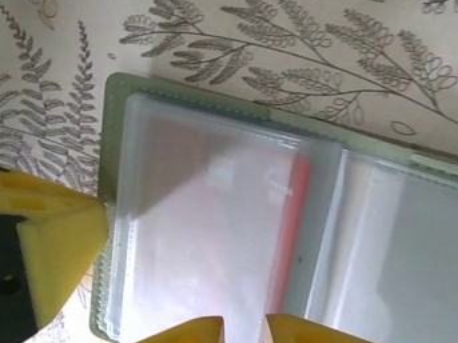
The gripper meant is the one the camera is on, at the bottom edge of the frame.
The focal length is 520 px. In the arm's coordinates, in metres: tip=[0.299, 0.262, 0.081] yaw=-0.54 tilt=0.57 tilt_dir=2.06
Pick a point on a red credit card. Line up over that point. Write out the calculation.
Red credit card: at (295, 203)
Spot straight below the gripper: (347, 239)
Error right in the picture ≈ -0.013 m
Error up in the picture ≈ 0.010 m
Picture right, in the arm's axes = (cos(yaw), sin(yaw)) = (cos(-0.54), sin(-0.54)) = (0.858, -0.514)
Picture up, in the arm's axes = (-sin(yaw), cos(yaw)) = (0.514, 0.858)
Move = error right × picture right + error up × picture up = -0.013 × (0.858, -0.514) + 0.010 × (0.514, 0.858) = (-0.006, 0.015) m
New position = tip + move = (0.299, 0.262) + (-0.006, 0.015) = (0.293, 0.277) m
Length of the move = √((-0.006)² + 0.015²) = 0.016 m
Lined up to begin with (within 0.02 m)? 0.016 < 0.02, so yes
